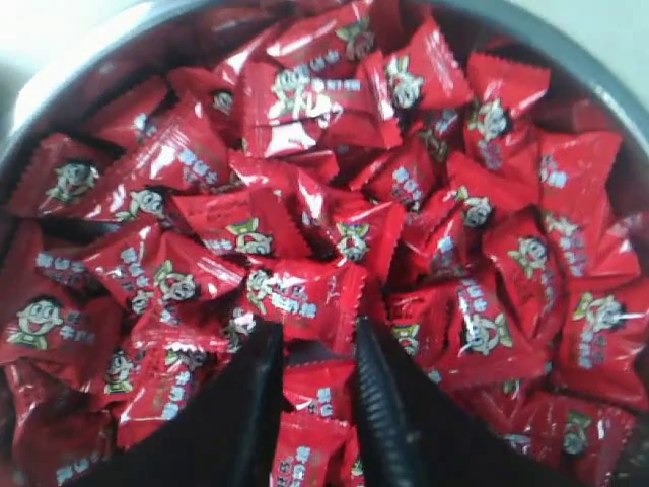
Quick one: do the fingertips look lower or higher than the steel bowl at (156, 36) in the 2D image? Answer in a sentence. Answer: In the 2D image, the fingertips appear lower than the steel bowl at (156, 36).
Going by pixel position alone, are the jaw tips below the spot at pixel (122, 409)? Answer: No.
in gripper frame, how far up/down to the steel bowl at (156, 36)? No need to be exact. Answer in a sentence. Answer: In gripper coordinates, the vertical correction needed to align with the steel bowl at (156, 36) is 7 cm up.
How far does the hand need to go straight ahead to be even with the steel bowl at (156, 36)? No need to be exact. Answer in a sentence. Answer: Counting only the direction the gripper points, the steel bowl at (156, 36) is ahead of the jaw tips by 6 cm.
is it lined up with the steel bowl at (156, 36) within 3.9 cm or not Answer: no
